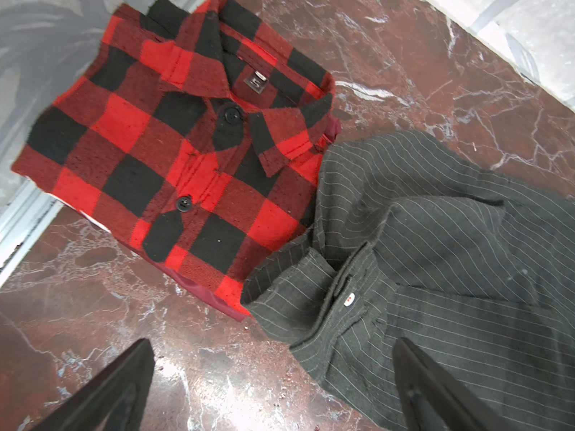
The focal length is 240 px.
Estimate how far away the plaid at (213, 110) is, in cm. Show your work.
Real span ~ 23.7 cm
Endpoints: (125, 243), (270, 27)
Apparent span = sqrt((270 - 125)**2 + (243 - 27)**2) = 260 px
Distance from the camera = focal length * real span / apparent span = 240 * 23.7 / 260 = 21.9 cm
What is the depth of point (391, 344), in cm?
27.6
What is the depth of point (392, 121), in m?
0.334
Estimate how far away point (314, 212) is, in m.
0.240
